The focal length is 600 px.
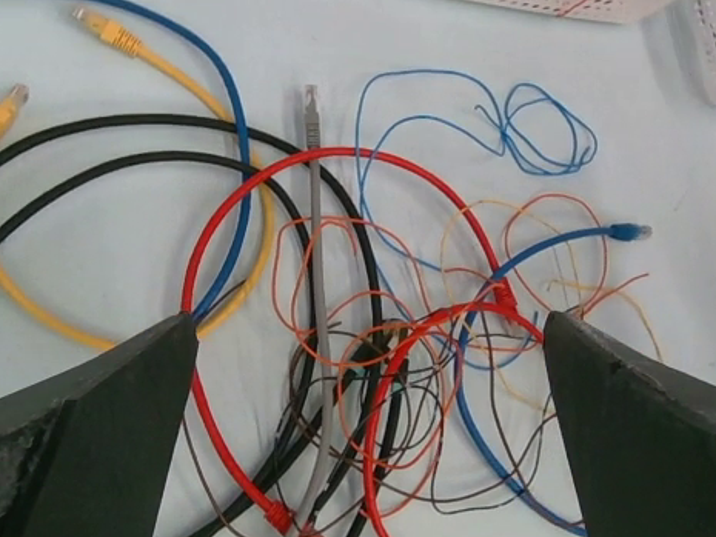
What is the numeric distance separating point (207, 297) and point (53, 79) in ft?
0.52

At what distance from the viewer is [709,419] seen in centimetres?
8.1

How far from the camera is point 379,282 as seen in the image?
395 millimetres

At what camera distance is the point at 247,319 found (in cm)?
36.0

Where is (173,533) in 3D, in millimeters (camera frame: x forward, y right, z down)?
(319, -97, 139)

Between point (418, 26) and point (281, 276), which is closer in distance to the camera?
point (281, 276)

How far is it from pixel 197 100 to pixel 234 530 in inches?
10.04

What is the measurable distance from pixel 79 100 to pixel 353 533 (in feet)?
0.98

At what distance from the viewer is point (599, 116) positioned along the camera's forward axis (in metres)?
0.51

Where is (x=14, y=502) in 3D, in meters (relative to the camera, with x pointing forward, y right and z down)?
(0.077, -0.043, 0.030)

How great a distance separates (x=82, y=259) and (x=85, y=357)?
54mm

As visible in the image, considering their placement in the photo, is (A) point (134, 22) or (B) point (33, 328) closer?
(B) point (33, 328)

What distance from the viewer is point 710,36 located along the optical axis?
0.56 meters

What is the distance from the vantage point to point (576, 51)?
1.706ft

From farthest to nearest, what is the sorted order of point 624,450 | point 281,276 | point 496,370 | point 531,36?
point 531,36
point 496,370
point 281,276
point 624,450

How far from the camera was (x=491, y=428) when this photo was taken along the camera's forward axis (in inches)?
15.84

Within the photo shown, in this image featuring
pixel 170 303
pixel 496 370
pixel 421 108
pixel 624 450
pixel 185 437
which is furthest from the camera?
pixel 421 108

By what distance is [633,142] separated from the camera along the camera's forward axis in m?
0.52

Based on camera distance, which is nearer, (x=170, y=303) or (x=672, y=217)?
(x=170, y=303)

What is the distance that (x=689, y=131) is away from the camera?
55.1 cm

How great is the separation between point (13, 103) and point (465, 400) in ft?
1.04

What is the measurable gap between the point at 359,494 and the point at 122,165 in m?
0.23

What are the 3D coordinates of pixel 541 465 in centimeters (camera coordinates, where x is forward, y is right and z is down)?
(41.0, 12.6, 13.5)
